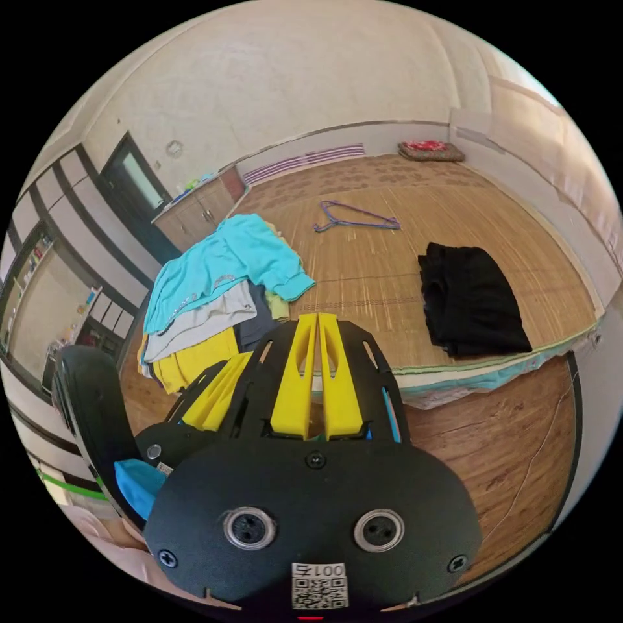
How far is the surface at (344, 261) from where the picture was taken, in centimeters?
62.0
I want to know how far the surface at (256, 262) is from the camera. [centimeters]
62.8
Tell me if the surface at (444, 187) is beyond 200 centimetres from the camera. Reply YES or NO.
NO
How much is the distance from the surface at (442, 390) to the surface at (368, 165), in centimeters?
181.1
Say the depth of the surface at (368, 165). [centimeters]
127.3
